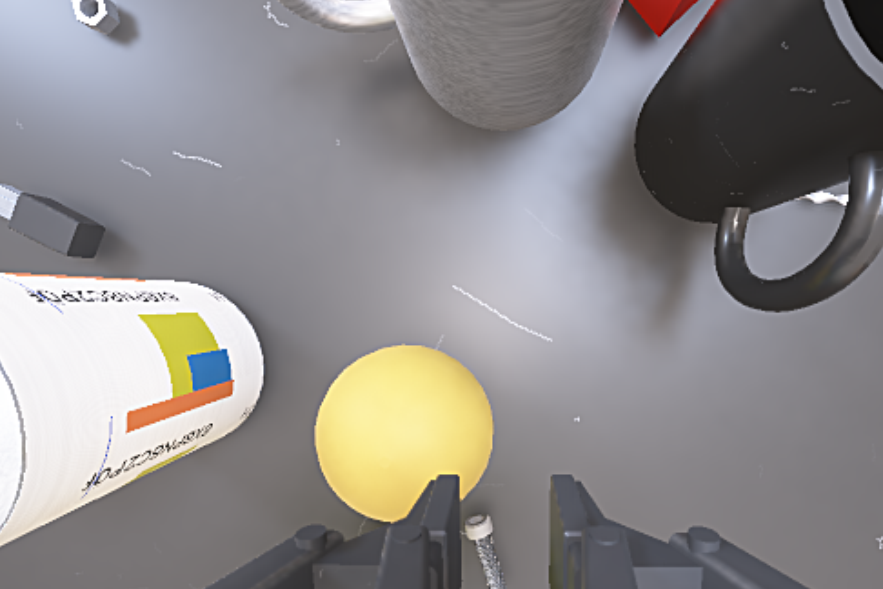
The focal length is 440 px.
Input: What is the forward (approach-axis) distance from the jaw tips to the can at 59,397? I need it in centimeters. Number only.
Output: 1.4
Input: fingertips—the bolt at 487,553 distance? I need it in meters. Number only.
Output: 0.120
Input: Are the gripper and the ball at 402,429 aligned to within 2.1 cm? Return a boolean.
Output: false
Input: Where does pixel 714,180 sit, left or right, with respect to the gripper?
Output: right
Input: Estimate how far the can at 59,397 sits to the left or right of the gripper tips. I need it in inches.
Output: 4.3 left
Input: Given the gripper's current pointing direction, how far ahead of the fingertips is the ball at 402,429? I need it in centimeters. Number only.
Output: 4.5
